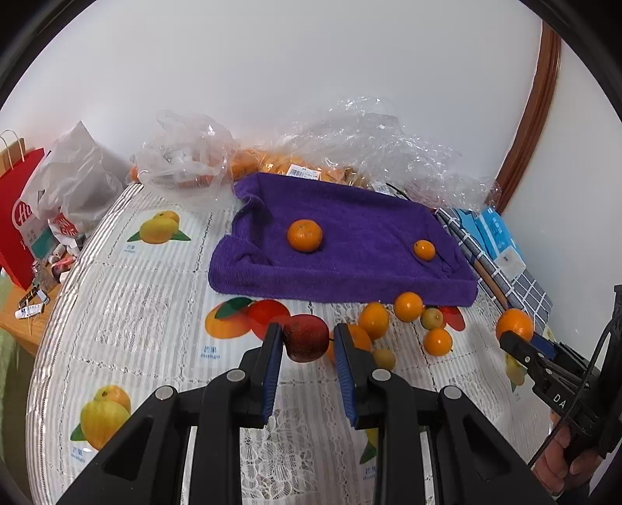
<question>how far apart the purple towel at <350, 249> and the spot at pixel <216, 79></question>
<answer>~41.7 cm</answer>
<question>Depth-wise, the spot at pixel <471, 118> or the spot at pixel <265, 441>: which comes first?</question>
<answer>the spot at pixel <265, 441></answer>
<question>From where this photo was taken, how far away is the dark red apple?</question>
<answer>~11.0 cm</answer>
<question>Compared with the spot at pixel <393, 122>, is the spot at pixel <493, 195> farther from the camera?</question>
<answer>yep</answer>
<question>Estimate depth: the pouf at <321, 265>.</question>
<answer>not in the image</answer>
